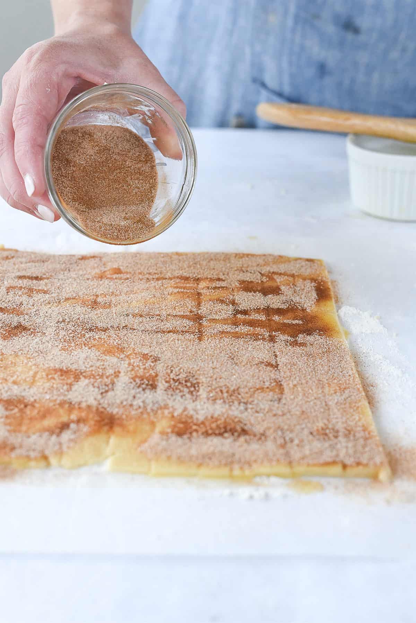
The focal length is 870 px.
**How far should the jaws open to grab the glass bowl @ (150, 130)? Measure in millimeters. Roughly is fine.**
85 millimeters

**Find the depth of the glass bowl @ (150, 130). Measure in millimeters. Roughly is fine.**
479 millimeters

